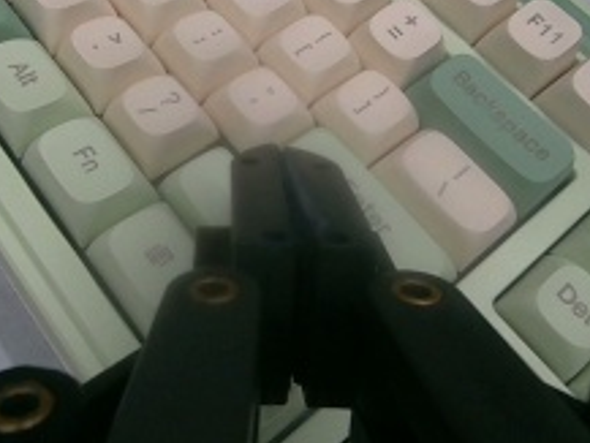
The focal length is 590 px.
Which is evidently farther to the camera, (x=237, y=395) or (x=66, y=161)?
(x=66, y=161)

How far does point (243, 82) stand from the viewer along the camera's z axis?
12.1 centimetres

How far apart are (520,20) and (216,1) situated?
0.07m

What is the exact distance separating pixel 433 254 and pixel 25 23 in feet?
0.32

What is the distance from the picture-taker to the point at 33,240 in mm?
105

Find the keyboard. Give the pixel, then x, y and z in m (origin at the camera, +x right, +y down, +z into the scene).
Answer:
(229,20), at (-0.015, -0.046, 0.132)

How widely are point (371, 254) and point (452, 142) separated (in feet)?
0.20

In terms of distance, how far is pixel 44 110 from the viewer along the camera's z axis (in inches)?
4.28

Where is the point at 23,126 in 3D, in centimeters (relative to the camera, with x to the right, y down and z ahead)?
(-5.2, -1.8, 10.8)

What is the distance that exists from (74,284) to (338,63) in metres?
0.07

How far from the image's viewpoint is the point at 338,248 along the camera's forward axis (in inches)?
2.99

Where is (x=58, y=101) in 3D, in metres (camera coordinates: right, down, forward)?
(-0.046, -0.023, 0.110)

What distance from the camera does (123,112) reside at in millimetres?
112

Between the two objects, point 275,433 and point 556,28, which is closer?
point 275,433

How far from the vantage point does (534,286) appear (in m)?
0.12

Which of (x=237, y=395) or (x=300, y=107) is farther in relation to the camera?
(x=300, y=107)

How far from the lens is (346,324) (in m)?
0.08

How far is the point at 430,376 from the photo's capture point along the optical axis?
6.1 centimetres
